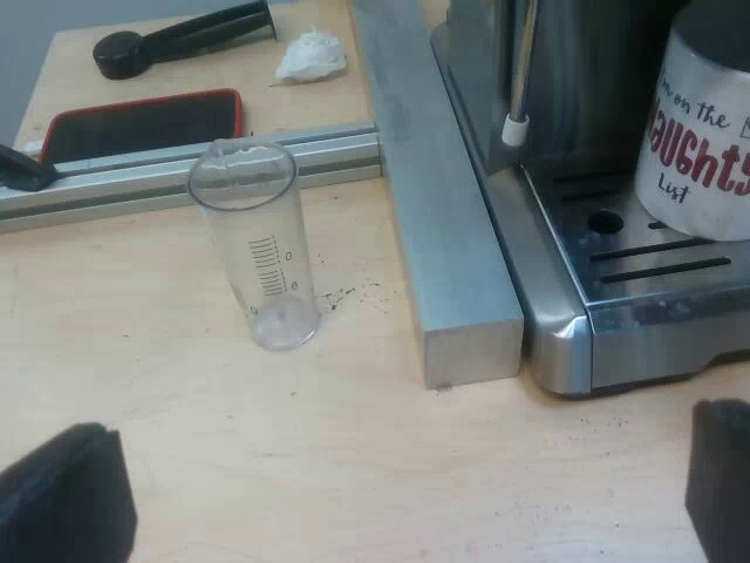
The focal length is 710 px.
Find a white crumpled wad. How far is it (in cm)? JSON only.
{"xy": [312, 53], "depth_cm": 57.7}
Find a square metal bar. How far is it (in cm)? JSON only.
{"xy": [440, 235], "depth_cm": 39.0}
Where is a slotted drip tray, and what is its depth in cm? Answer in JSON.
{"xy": [656, 269], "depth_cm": 35.6}
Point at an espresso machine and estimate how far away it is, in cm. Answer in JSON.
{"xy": [563, 70], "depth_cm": 37.4}
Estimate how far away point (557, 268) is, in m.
0.362
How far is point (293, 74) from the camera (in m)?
0.581
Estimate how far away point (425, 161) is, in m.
0.433
